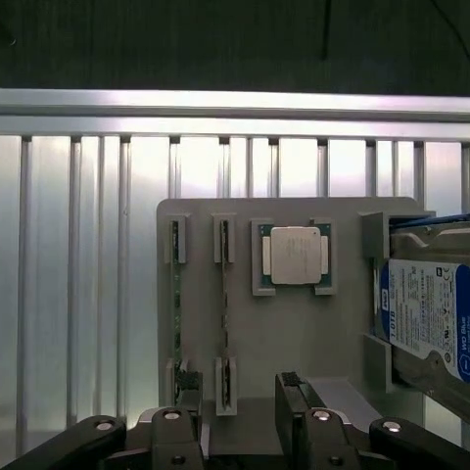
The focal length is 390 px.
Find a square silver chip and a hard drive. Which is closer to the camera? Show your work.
Square silver chip: pixel (296, 245), depth ≈ 28.8 cm
Hard drive: pixel (452, 315), depth ≈ 20.0 cm
Depths: 20.0 < 28.8
Closer: hard drive
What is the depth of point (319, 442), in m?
0.09
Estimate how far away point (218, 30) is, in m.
1.17
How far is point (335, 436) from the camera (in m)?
0.09
